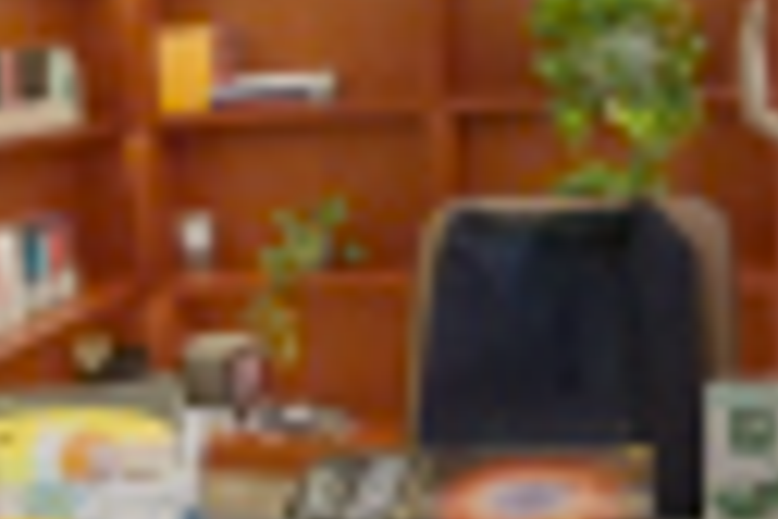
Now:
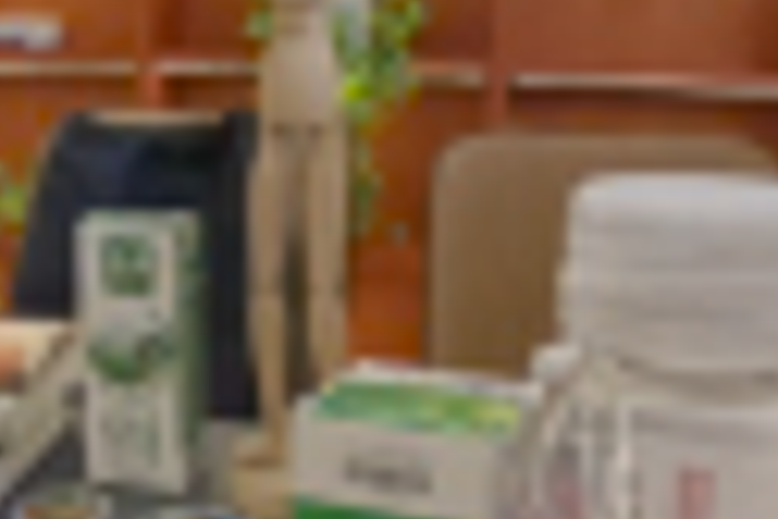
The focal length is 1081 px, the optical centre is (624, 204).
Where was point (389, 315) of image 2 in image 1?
hidden
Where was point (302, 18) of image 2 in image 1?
out of view
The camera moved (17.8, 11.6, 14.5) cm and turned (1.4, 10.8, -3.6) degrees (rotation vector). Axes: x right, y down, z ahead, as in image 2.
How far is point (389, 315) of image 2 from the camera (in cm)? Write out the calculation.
Same point in image 1: hidden, so can't triangulate
Depth ≈ 243.1 cm
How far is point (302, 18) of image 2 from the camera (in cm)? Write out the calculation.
Same point in image 1: out of view, so can't triangulate
Depth ≈ 46.0 cm
